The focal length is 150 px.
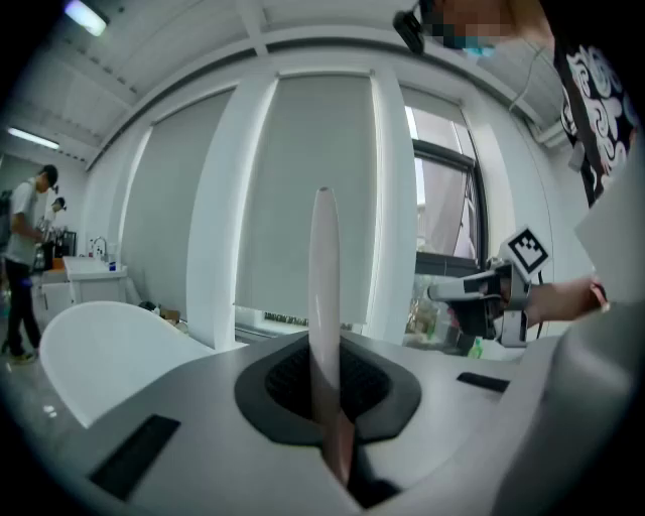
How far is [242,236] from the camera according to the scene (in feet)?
2.830

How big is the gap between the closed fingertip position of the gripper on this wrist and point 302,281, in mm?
744

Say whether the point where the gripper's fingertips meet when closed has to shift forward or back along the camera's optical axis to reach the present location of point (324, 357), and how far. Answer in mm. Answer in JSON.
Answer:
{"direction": "back", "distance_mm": 26}

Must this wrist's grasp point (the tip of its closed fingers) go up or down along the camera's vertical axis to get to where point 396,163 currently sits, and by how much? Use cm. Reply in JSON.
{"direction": "up", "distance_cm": 51.4}

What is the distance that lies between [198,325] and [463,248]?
1.992 m

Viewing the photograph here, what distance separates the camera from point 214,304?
28.47 inches

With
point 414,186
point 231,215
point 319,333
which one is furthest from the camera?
point 231,215

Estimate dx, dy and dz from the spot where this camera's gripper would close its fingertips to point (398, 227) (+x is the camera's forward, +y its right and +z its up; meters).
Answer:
(0.515, 0.328, 0.184)

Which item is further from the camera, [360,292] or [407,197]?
[360,292]

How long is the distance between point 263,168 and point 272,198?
228 millimetres

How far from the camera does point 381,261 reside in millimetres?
704

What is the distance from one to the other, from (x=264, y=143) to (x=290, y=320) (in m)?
1.396

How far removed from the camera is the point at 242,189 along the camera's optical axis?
0.837 m

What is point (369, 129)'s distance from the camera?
2.740 ft

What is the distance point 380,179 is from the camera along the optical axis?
0.807 meters

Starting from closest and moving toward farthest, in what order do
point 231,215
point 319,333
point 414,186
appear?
point 319,333
point 414,186
point 231,215

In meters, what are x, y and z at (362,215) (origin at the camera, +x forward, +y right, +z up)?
(0.828, 0.225, 0.235)

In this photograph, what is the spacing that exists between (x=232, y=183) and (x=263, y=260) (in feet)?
1.606

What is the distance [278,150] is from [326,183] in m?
0.411

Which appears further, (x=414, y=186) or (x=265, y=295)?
(x=265, y=295)

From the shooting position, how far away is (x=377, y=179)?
0.825 meters

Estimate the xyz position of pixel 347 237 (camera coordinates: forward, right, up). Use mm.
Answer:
(831, 137, 108)

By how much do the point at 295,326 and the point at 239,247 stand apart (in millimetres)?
806

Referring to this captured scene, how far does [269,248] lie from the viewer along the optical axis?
2.799 ft

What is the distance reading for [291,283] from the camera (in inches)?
33.21

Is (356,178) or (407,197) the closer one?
(407,197)

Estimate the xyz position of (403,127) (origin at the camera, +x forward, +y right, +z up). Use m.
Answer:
(0.640, 0.455, 0.726)
